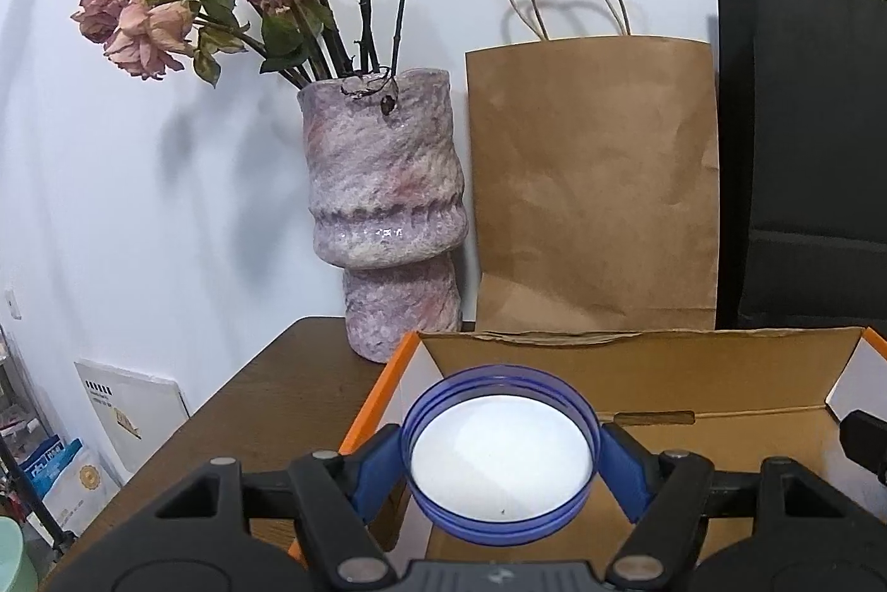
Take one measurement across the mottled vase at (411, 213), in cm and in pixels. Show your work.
Real size ≈ 12.3 cm
Opposite edges: (315, 224), (464, 208)
Size in the image = √((464 - 315)² + (224 - 208)²) = 150 px
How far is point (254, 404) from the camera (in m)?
0.356
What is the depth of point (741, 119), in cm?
29.5
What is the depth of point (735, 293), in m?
0.333
